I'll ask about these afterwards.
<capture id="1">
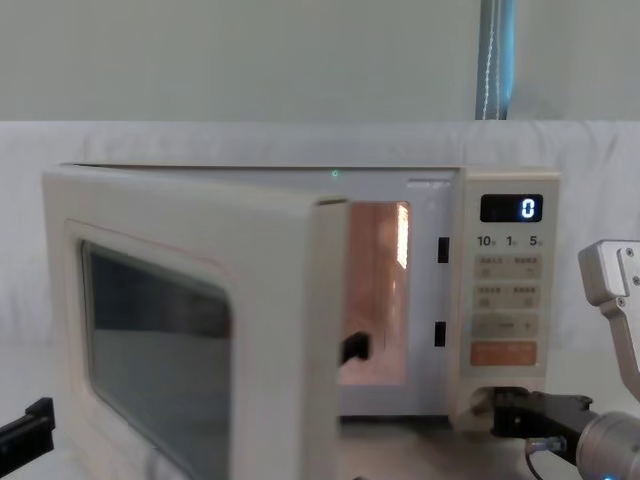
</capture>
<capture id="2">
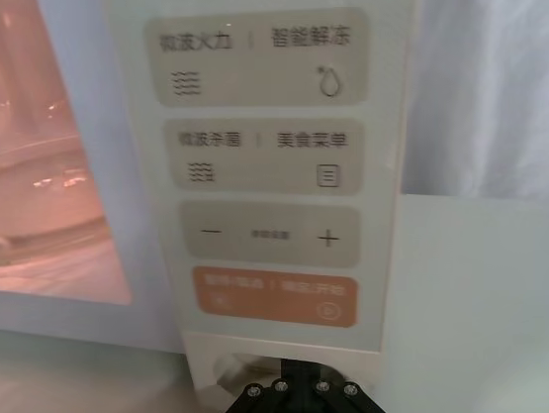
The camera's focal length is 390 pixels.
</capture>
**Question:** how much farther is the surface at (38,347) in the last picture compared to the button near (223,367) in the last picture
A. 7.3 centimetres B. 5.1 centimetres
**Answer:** A

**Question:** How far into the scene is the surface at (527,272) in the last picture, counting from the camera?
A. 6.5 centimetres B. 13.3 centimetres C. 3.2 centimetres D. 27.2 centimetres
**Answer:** D

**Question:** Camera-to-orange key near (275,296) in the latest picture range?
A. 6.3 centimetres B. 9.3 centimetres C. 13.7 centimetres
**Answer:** C

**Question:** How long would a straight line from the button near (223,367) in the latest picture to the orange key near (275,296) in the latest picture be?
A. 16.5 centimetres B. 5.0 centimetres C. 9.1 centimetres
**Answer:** B

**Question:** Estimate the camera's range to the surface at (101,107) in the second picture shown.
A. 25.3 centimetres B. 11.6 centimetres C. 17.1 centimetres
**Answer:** B

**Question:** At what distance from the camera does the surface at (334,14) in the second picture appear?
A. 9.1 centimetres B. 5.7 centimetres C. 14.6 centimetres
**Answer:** A

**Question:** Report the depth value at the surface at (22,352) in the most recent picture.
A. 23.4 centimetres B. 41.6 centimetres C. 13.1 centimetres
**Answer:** A

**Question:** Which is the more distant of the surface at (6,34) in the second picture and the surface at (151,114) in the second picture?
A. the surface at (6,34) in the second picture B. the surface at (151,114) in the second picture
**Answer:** A

